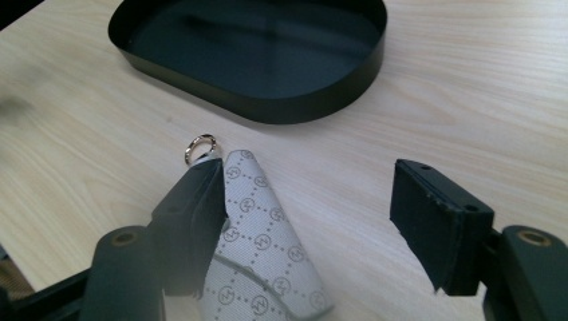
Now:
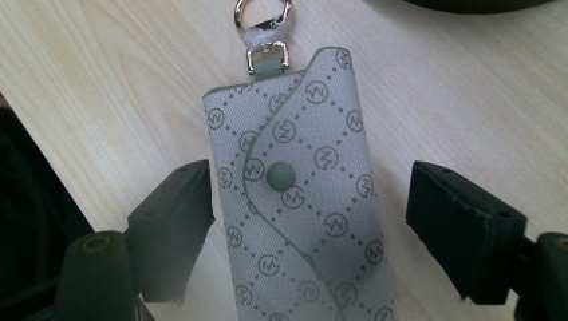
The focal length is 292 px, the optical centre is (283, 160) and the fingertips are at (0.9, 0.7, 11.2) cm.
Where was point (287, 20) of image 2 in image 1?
[215, 151]
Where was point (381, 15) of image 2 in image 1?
[269, 135]
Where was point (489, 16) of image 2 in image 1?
[326, 119]
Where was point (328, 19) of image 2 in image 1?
[240, 145]
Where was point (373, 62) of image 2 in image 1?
[271, 157]
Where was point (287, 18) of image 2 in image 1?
[214, 150]
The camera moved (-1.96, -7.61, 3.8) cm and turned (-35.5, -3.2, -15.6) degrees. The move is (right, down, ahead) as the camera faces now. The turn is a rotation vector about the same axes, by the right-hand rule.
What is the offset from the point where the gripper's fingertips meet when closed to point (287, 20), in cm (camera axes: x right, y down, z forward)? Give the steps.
Match in image 1: (215, 151)
Lens distortion: small
Without the rotation = (215, 151) rotated by (35.5, 3.2, 15.6) degrees = (252, -81)
Parallax in y = -81 − 20 = -101 px
Pixels from centre = -81 − 160 = -241 px
Depth = (focal length × move down − pixels from centre × move ahead) / parallax = (292 × (-7.61) − (-241) × 3.8) / (-101) = (-2222.12 − (-915.8)) / (-101) = -1306.32 / (-101) = 12.9 cm
Right of the camera = (x − centre x) × depth / focal length = (287 − 283) × 12.9 / 292 = 0.2 cm
Down from the camera = (y − centre y) × depth / focal length = (20 − 160) × 12.9 / 292 = -6.2 cm
From the fingertips = (right, down, depth) − fingertips = (0.2, -6.2, 12.9) − (0.9, 0.7, 11.2) = (-0.7, -6.9, 1.7) cm
Is that point where the fingertips would close? no
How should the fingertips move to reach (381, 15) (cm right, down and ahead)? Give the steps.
Match in image 1: (269, 135)
Lens distortion: small
Without the rotation = (269, 135) rotated by (35.5, 3.2, 15.6) degrees = (324, -87)
Parallax in y = -87 − 15 = -102 px
Pixels from centre = -87 − 160 = -247 px
Depth = (focal length × move down − pixels from centre × move ahead) / parallax = (292 × (-7.61) − (-247) × 3.8) / (-102) = (-2222.12 − (-938.6)) / (-102) = -1283.52 / (-102) = 12.6 cm
Right of the camera = (x − centre x) × depth / focal length = (381 − 283) × 12.6 / 292 = 4.2 cm
Down from the camera = (y − centre y) × depth / focal length = (15 − 160) × 12.6 / 292 = -6.3 cm
From the fingertips = (right, down, depth) − fingertips = (4.2, -6.3, 12.6) − (0.9, 0.7, 11.2) = (3.3, -7.0, 1.4) cm
Is that point where the fingertips would close? no
